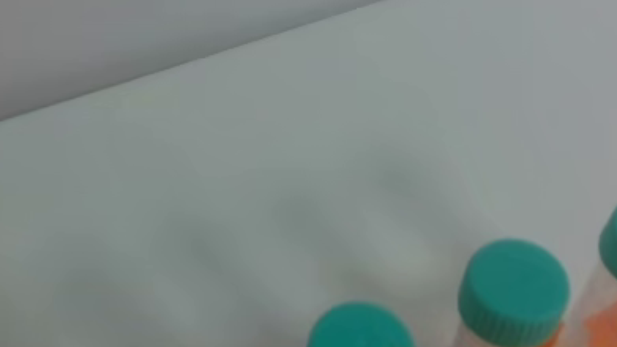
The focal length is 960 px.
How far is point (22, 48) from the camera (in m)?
0.417
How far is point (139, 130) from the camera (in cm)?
42.0
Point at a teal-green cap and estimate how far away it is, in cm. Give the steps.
Position in the image: (513, 291)
Edges: (462, 277), (564, 311)
Span in the image = √((564 - 462)² + (311 - 277)²) = 108 px
Actual span ≈ 2.3 cm
Depth = focal length · actual span / span in the image = 960 · 2.3 / 108 = 20.4 cm
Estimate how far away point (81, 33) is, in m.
0.425
